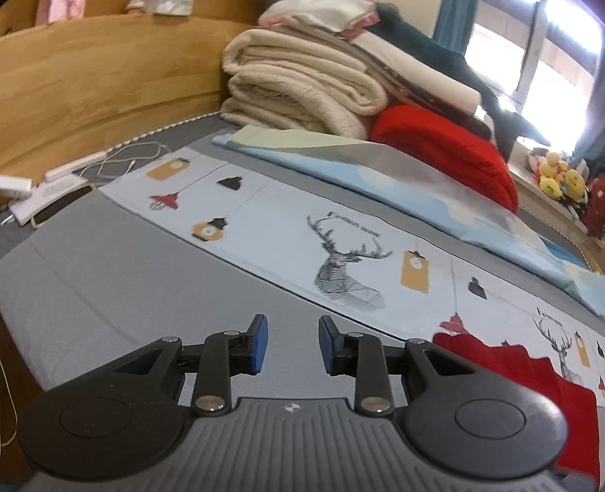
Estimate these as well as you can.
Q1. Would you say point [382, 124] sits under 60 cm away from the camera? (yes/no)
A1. no

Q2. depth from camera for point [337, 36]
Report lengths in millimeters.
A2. Roughly 726 mm.

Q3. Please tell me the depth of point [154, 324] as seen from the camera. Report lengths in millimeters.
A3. I'd say 337 mm.

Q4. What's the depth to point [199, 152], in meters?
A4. Looks like 0.741 m.

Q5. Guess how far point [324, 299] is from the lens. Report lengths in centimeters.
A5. Roughly 43.7 cm.

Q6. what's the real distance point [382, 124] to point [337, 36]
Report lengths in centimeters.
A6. Around 35.1 cm.

